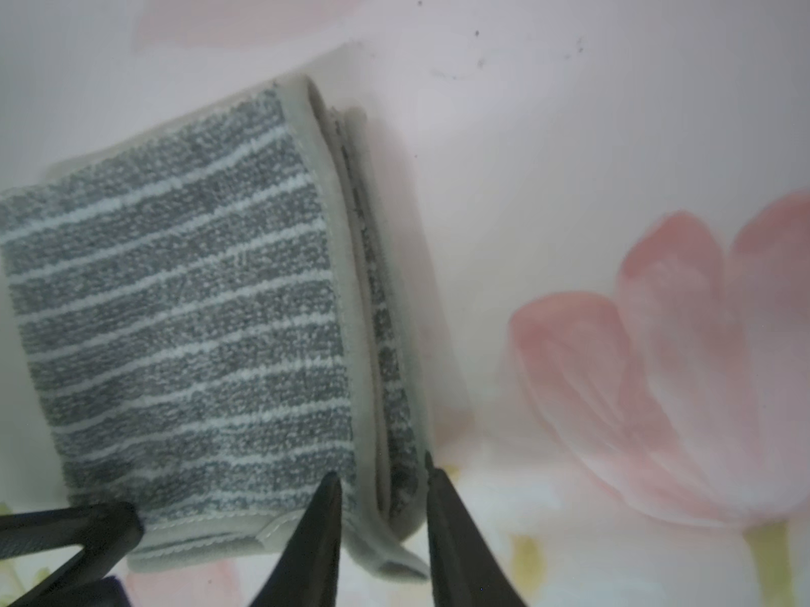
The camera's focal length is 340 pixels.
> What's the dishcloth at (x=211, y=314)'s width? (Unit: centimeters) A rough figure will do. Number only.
14
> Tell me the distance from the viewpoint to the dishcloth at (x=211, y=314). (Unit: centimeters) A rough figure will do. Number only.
11
